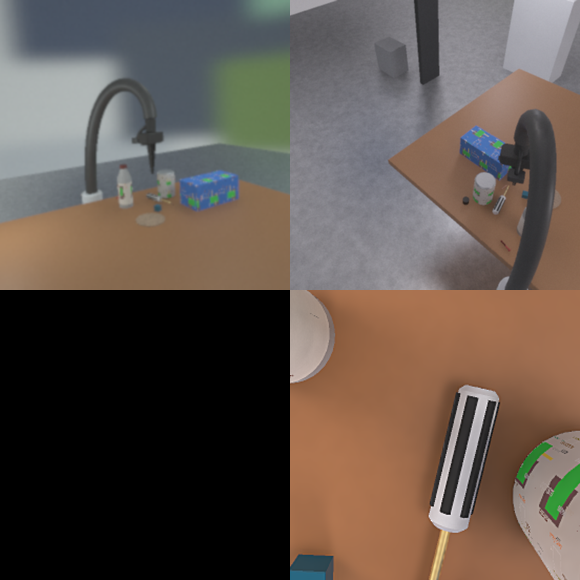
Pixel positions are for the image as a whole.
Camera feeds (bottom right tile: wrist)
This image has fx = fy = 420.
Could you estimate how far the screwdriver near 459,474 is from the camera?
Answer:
22.6 centimeters from the camera.
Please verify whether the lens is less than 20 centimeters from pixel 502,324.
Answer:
No.
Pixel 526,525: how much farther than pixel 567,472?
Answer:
Roughly 2.9 centimeters farther from the camera.
